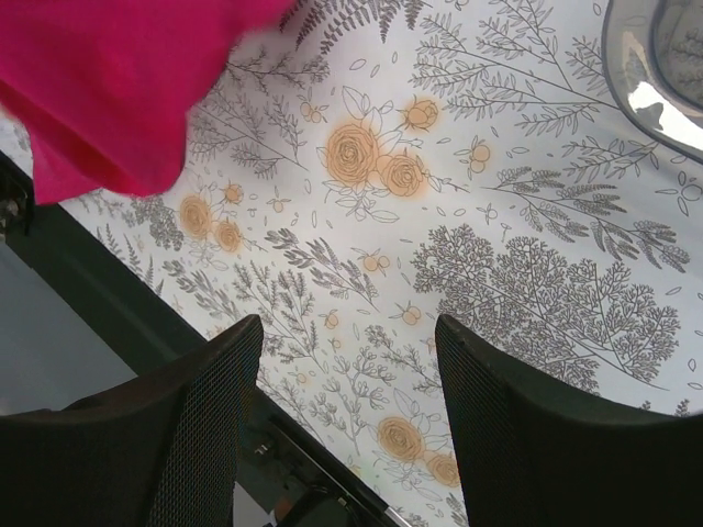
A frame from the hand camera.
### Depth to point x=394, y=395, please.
Maybe 13.0in.

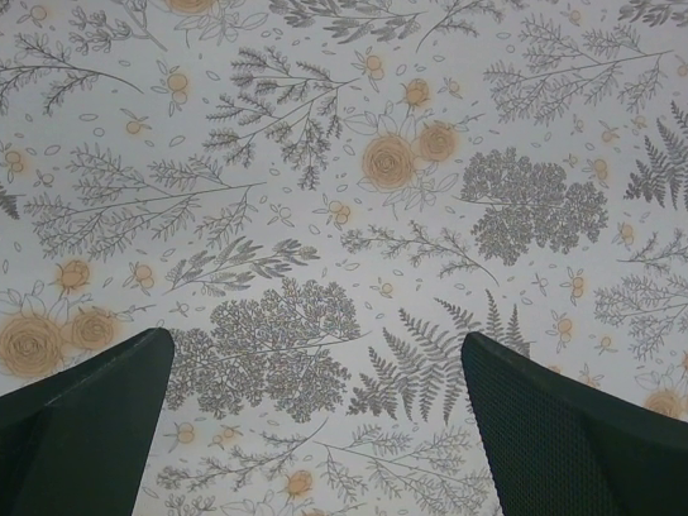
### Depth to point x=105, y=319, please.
Maybe 12.9in.

